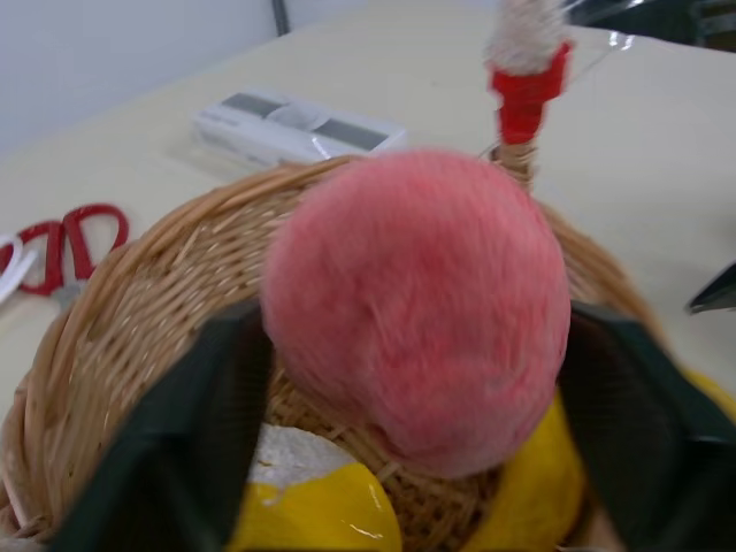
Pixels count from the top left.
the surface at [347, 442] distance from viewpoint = 20 cm
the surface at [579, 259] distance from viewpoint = 17 cm
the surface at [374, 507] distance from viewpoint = 15 cm
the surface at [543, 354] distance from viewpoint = 7 cm
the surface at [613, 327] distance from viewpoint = 8 cm
